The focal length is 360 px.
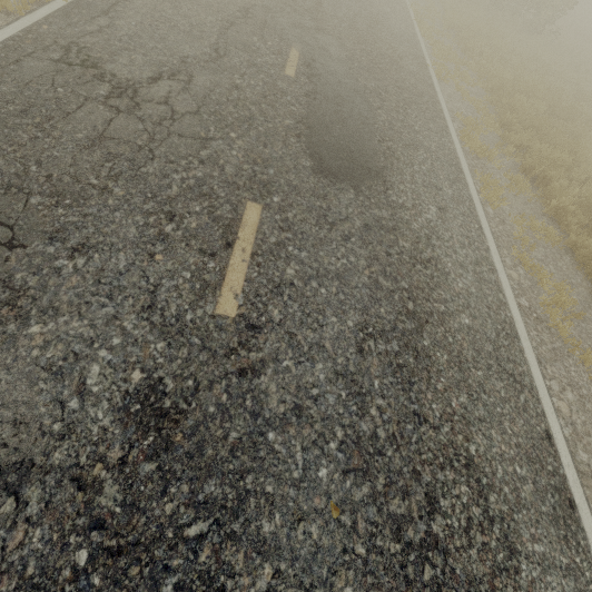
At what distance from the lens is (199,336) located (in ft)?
9.54

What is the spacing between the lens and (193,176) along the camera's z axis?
3867 millimetres

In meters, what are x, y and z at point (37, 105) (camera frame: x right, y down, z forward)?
(-2.85, -2.11, 3.71)

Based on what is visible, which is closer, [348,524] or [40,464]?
[40,464]

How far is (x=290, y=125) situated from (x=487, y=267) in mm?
3492

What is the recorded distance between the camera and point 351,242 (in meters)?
4.20

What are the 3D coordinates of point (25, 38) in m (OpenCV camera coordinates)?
(-3.52, -3.35, 4.31)

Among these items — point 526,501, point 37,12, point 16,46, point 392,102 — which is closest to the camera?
point 526,501

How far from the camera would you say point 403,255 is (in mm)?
4442

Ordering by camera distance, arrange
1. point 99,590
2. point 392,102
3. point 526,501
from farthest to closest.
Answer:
point 392,102
point 526,501
point 99,590

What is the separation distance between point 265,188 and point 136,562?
351cm

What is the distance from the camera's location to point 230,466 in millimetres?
2504

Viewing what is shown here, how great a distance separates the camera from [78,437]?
7.48ft

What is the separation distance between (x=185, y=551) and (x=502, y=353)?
12.2ft

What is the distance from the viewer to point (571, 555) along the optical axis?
10.4 ft

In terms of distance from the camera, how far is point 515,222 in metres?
6.41

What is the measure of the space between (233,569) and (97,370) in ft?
5.04

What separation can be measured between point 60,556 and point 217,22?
25.4 ft

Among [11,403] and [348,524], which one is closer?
[11,403]

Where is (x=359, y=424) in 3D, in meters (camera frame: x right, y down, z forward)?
(0.52, 1.04, 3.02)

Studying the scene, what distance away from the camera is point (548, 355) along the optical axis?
4705 mm

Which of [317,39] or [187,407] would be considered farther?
[317,39]

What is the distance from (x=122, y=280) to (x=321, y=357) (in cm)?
182
